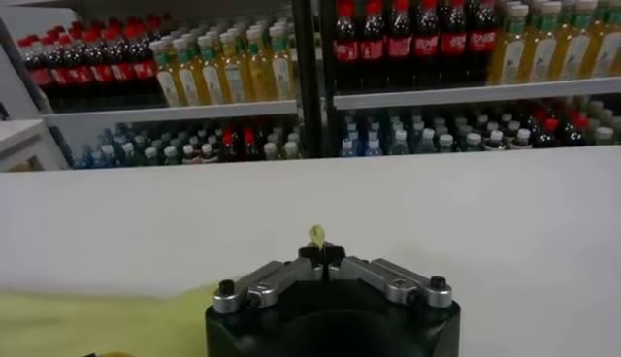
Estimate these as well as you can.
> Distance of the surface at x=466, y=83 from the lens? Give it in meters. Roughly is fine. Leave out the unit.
0.89
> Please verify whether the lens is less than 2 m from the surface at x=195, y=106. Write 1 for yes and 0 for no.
1
